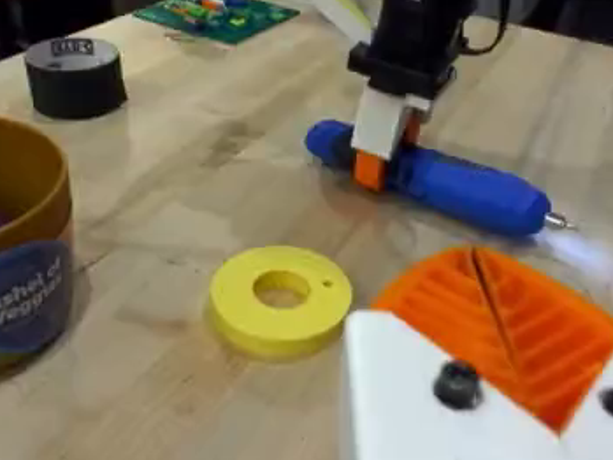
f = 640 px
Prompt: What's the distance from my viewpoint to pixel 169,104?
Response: I'd estimate 63 cm.

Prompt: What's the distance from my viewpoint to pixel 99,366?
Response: I'd estimate 36 cm.

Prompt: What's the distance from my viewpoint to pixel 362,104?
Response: I'd estimate 47 cm.

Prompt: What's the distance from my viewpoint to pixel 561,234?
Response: I'd estimate 50 cm.

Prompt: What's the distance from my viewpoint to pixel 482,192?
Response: I'd estimate 47 cm.

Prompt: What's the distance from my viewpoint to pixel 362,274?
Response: I'd estimate 44 cm.

